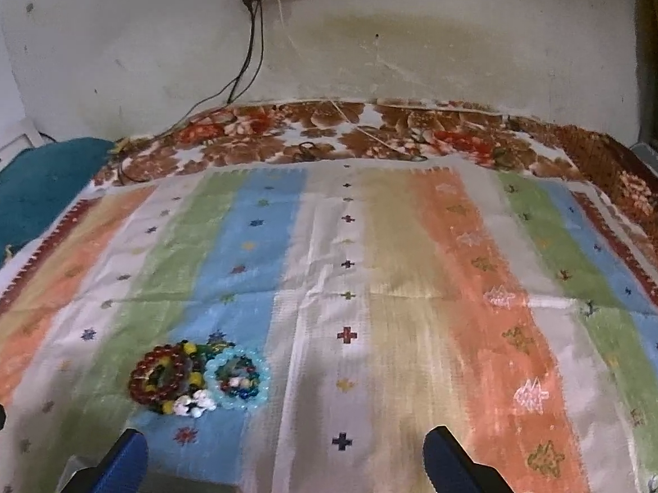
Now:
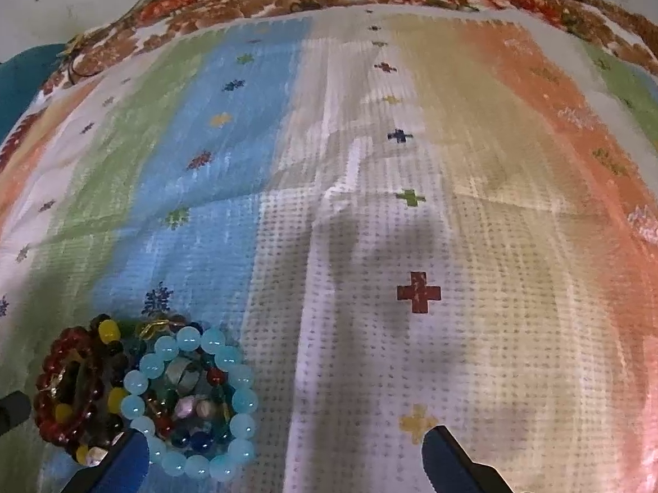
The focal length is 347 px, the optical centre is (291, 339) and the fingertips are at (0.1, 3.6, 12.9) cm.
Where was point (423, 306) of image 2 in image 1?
[349, 340]
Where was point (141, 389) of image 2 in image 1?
[215, 370]
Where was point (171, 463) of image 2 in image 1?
[227, 402]
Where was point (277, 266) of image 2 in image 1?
[282, 324]
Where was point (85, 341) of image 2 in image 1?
[173, 352]
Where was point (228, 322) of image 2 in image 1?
[258, 346]
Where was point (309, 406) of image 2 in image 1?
[295, 379]
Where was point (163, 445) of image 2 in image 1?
[223, 394]
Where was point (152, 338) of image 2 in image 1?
[220, 349]
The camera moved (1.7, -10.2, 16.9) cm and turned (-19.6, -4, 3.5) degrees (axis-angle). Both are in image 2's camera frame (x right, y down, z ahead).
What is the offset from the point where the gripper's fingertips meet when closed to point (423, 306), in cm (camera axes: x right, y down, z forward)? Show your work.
In image 1: (349, 340)
Lens distortion: small
With the camera's turn undone = (349, 340) rotated by (19.6, 4, -3.5) degrees = (375, 211)
Parallax in y = 211 - 306 = -95 px
Pixels from centre = 211 - 339 = -128 px
Depth = (focal length × move down - pixels from centre × move ahead) / parallax = (347 × (-10.2) - (-128) × 16.9) / (-95) = (-3539.4 - (-2163.2)) / (-95) = -1376.2 / (-95) = 14.5 cm
Right of the camera ≈ 5.8 cm
Down from the camera ≈ -1.5 cm
Offset = (right, down, depth) - fingertips = (5.8, -1.5, 14.5) - (0.1, 3.6, 12.9) = (5.7, -5.1, 1.6) cm
Is that point where the fingertips would close? no
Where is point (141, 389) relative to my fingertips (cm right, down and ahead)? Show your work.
In image 1: (215, 370)
Lens distortion: small
With the camera's turn undone = (215, 370) rotated by (19.6, 4, -3.5) degrees = (237, 254)
Parallax in y = 254 - 389 = -135 px
Pixels from centre = 254 - 339 = -85 px
Depth = (focal length × move down - pixels from centre × move ahead) / parallax = (347 × (-10.2) - (-85) × 16.9) / (-135) = (-3539.4 - (-1436.5)) / (-135) = -2102.9 / (-135) = 15.6 cm
Right of the camera ≈ -7.3 cm
Down from the camera ≈ 2.4 cm
Offset = (right, down, depth) - fingertips = (-7.3, 2.4, 15.6) - (0.1, 3.6, 12.9) = (-7.4, -1.2, 2.7) cm
Is that point where the fingertips would close? no
